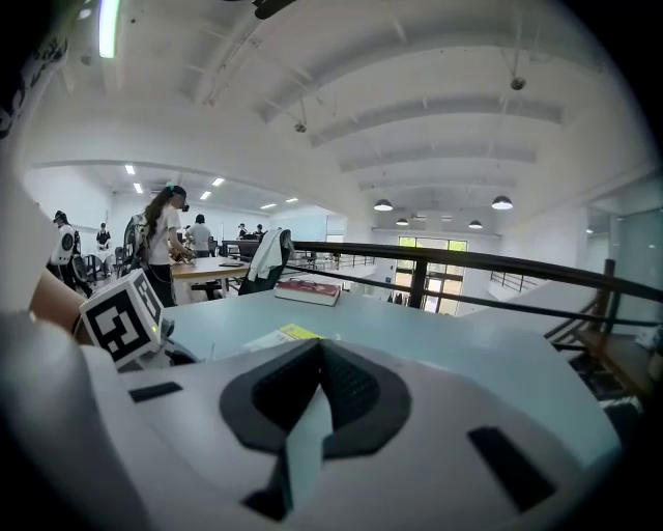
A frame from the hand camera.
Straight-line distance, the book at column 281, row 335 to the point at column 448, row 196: six hundred ninety-one centimetres.
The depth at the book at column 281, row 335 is thirty-seven centimetres.
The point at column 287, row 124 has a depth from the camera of two hundred sixty-eight centimetres.
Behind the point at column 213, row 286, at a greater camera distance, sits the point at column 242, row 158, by one hundred thirty-five centimetres.
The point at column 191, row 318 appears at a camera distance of forty centimetres.
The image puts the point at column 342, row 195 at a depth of five hundred eighteen centimetres.
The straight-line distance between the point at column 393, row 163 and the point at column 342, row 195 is one hundred ninety-seven centimetres.
